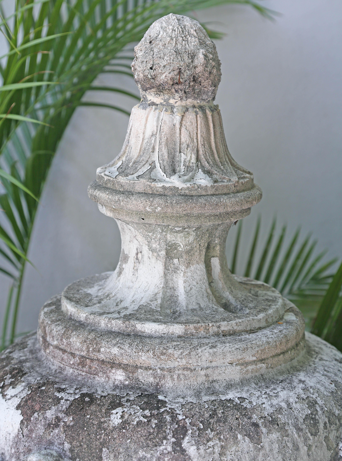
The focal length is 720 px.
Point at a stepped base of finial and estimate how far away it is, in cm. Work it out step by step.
Location: (169, 351)
Endpoints: (42, 347), (299, 354)
Span in the image = √((299 - 42)² + (354 - 347)²) = 257 px
Real span ≈ 27.0 cm
Depth = focal length · real span / span in the image = 720 · 27.0 / 257 = 75.6 cm
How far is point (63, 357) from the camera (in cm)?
77.8
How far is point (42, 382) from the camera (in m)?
0.762
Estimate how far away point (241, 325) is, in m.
0.783
